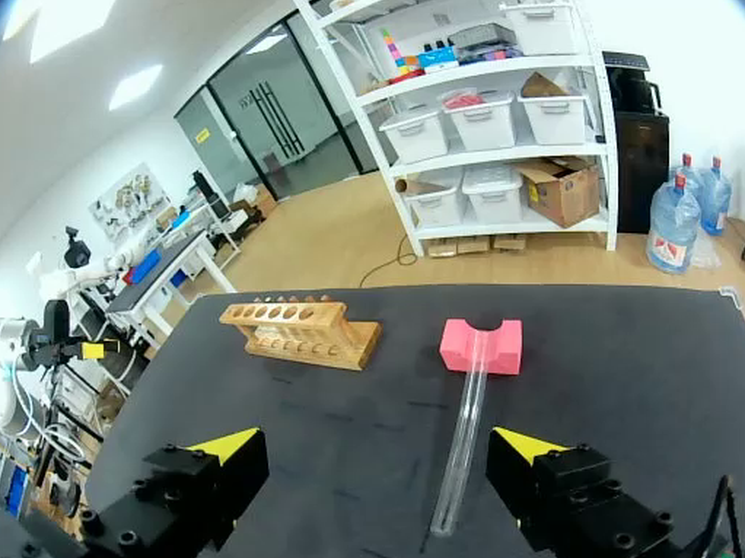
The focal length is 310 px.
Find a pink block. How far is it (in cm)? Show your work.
Position in the image: (505, 341)
Opposite edges: (440, 345), (521, 347)
Size in pixels = sqrt((521 - 440)^2 + (347 - 345)^2) = 81 px
Real size ≈ 8.1 cm
Depth = focal length * real size / size in pixels = 310 * 8.1 / 81 = 31.0 cm
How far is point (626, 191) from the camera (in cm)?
112.5
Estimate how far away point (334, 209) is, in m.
2.966
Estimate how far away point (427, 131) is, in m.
1.217
